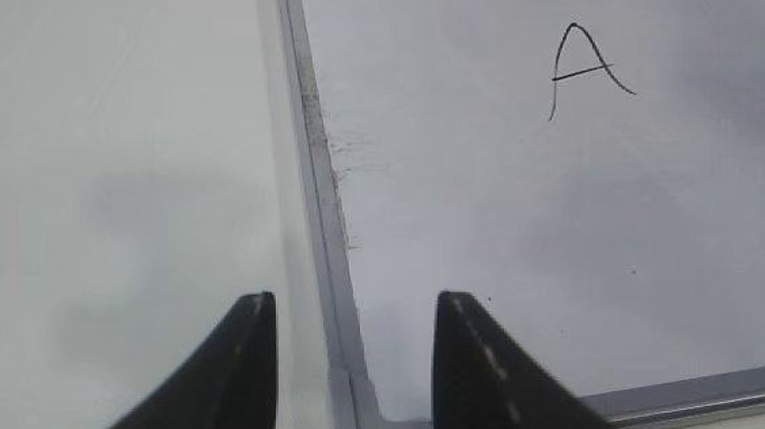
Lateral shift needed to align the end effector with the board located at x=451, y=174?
right 0.057 m
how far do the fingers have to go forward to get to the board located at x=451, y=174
about 0.248 m
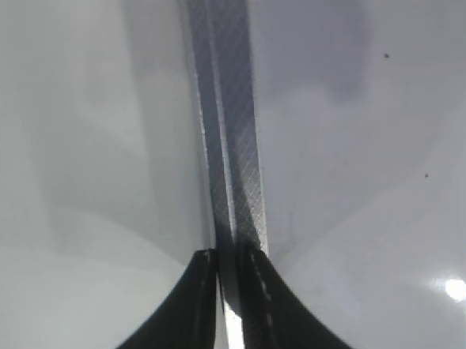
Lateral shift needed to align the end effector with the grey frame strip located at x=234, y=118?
right 0.001 m
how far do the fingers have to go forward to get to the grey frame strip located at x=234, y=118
about 0.008 m
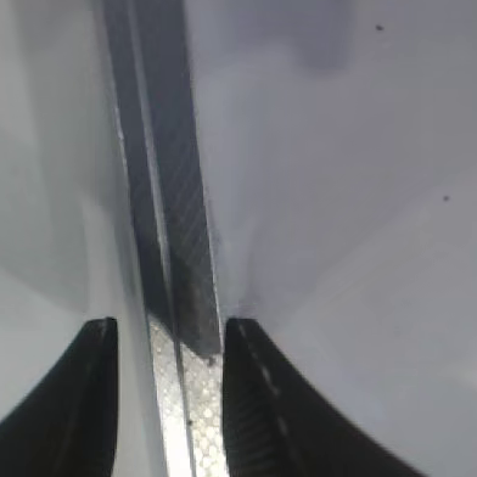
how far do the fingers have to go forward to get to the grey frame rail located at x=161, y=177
about 0.017 m
